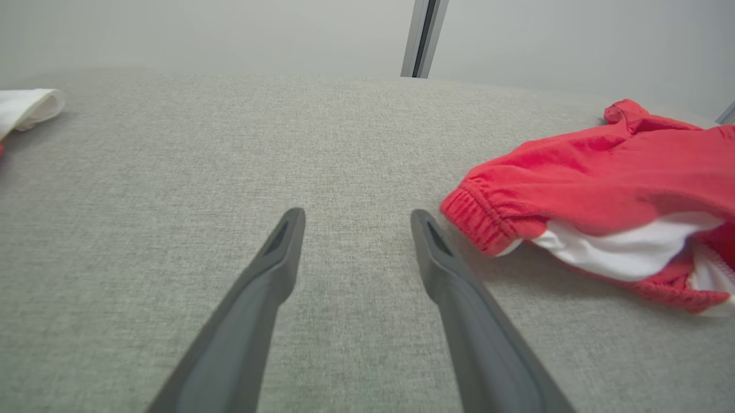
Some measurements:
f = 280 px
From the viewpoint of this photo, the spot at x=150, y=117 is 23 cm away.
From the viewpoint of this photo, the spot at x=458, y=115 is 28 cm away.
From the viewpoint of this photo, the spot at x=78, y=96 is 24 cm away.
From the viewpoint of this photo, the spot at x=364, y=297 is 13 cm away.
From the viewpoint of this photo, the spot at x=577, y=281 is 15 cm away.
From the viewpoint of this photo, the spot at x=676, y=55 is 67 cm away.
